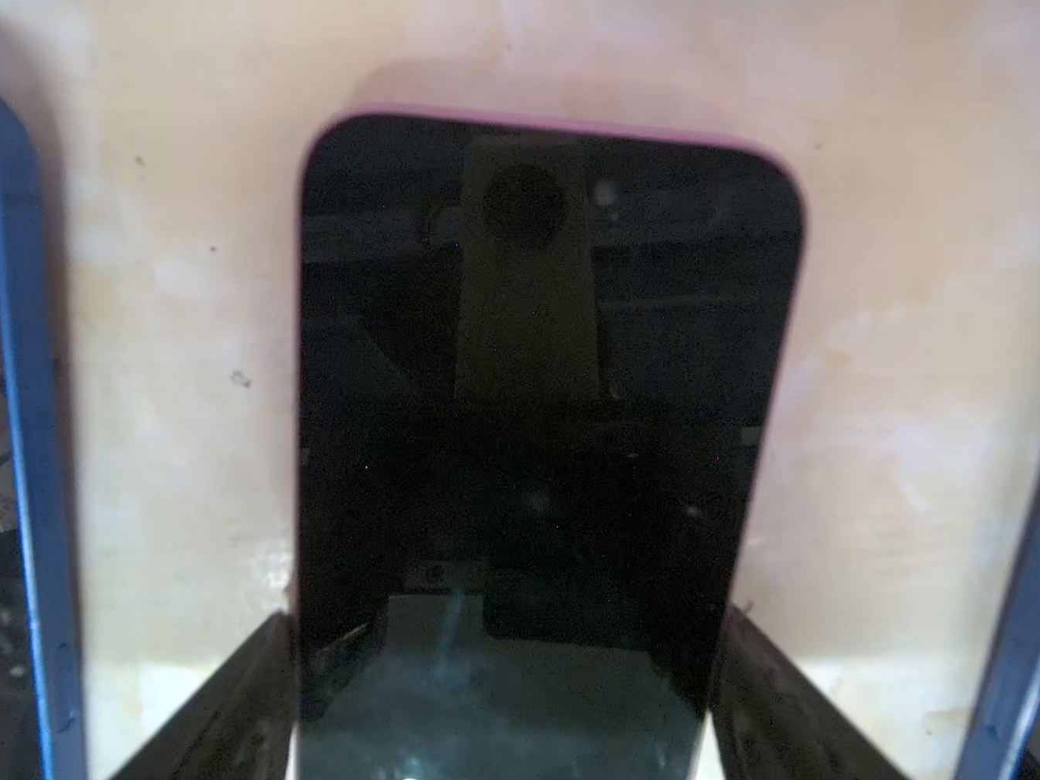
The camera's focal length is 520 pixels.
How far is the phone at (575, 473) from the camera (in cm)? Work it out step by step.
Real span ≈ 7.0 cm
Opposite edges: (299, 469), (752, 477)
Apparent span = √((752 − 299)² + (477 − 469)²) = 453 px
Depth = focal length × real span ÷ apparent span = 520 × 7.0 ÷ 453 = 8.0 cm
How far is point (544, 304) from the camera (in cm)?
7.5
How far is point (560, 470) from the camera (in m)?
0.080
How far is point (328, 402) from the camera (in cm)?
7.9
